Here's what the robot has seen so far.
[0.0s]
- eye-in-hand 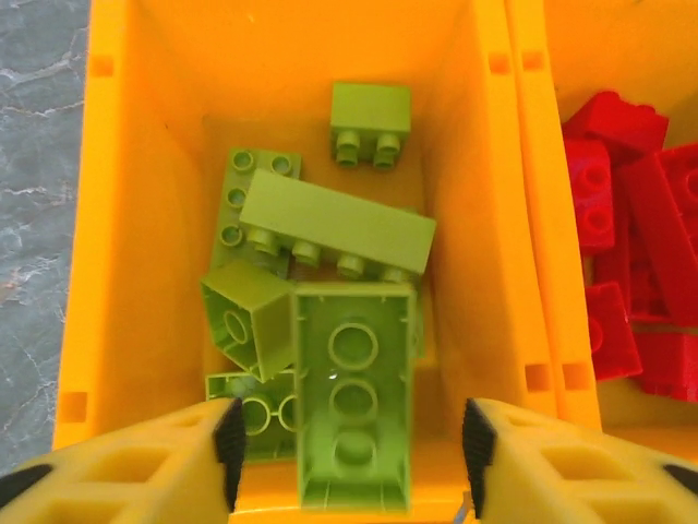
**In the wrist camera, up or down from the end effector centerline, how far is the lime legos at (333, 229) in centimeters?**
up 1.9

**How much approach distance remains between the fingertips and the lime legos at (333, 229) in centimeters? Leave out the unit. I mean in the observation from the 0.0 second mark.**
6.2

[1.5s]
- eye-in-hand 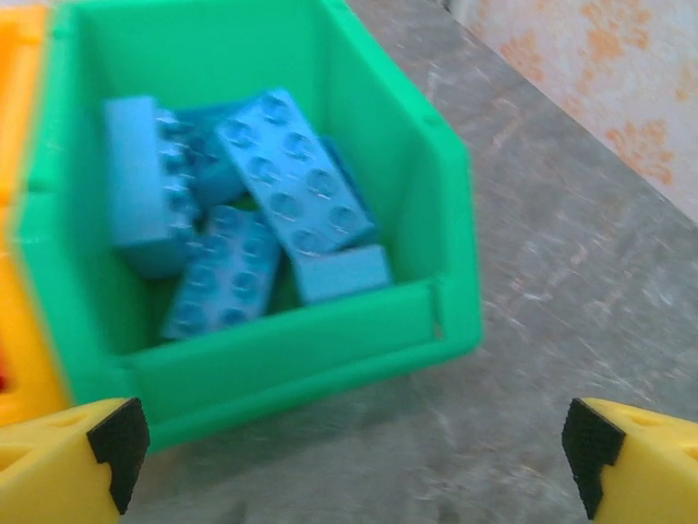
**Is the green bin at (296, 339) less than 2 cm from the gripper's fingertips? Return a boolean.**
False

